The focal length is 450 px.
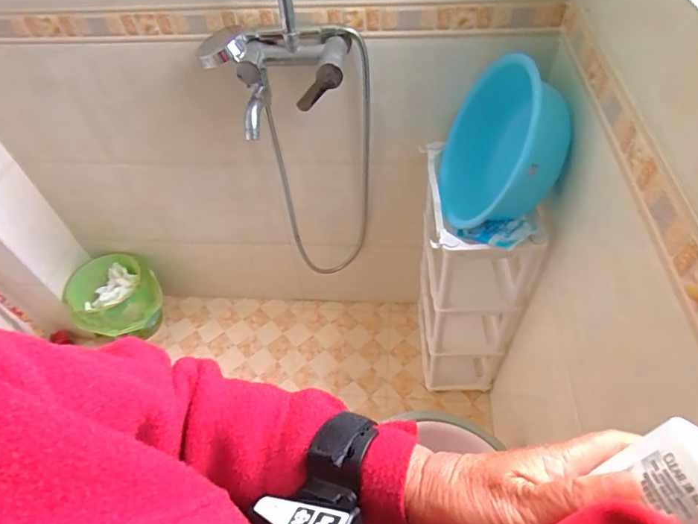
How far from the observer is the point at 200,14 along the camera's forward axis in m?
0.85

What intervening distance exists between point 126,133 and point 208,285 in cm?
62.0

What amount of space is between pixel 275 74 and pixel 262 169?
31.5 centimetres

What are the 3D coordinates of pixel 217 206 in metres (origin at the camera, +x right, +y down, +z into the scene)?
(-0.377, -0.159, 1.288)

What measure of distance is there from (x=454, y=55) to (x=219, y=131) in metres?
0.54

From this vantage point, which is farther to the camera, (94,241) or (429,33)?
(94,241)

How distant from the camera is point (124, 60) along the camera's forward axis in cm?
93.3

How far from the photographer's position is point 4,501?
0.15 meters

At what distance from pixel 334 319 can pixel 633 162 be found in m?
1.07

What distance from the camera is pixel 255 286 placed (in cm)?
154.3

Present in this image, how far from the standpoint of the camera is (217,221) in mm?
1332

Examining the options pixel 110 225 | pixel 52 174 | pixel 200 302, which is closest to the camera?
pixel 52 174

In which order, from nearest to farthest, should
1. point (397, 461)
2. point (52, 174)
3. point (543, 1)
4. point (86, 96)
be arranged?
point (397, 461) < point (543, 1) < point (86, 96) < point (52, 174)

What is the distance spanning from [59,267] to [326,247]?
796 mm

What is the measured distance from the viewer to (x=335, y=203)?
1.22 meters

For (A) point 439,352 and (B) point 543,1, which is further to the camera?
(A) point 439,352

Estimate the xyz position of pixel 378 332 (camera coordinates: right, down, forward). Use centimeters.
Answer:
(9.4, 22.9, 144.9)

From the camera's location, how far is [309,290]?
1.53 m

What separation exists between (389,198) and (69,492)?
3.527ft

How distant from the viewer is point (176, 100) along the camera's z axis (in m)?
1.01

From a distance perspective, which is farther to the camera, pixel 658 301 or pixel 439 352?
pixel 439 352

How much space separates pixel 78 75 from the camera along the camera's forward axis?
97.0 cm

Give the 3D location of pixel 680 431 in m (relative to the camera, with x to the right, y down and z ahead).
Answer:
(0.159, 0.081, 0.214)
